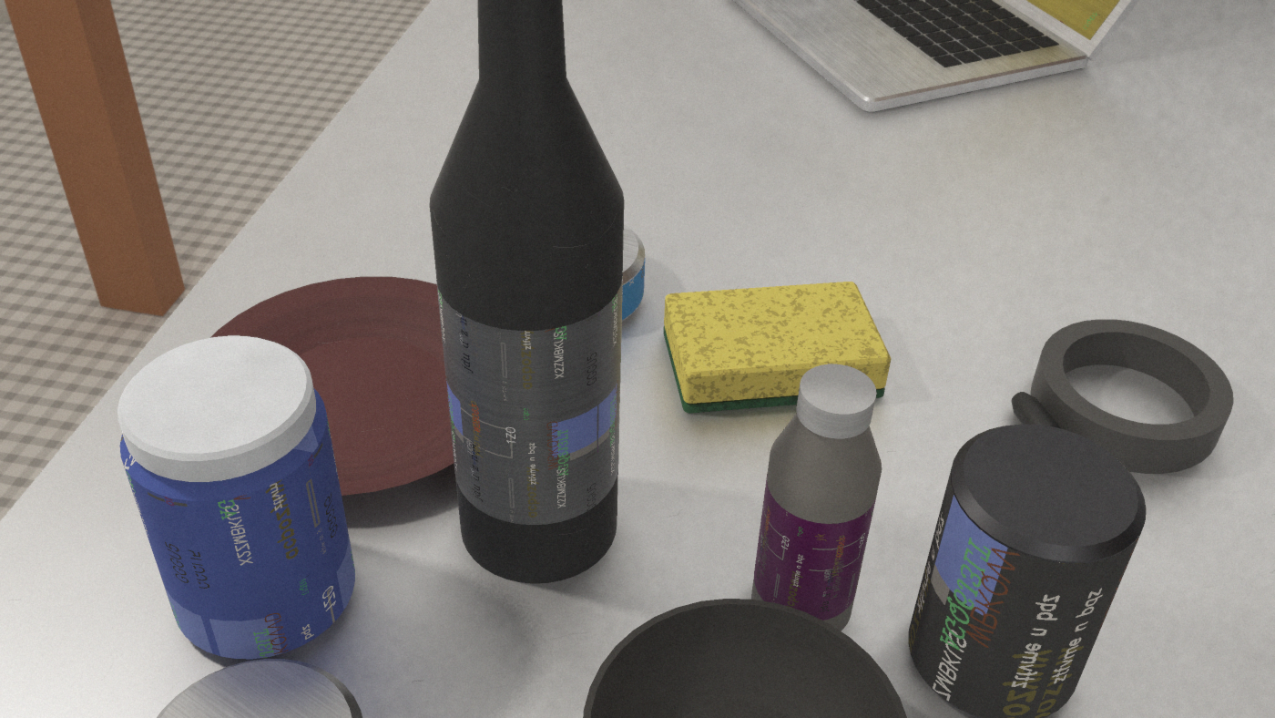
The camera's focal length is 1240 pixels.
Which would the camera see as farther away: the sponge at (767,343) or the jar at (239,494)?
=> sponge
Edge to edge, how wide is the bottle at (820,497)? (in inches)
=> 1.8
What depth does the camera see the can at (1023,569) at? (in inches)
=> 18.2
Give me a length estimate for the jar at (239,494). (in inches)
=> 5.5
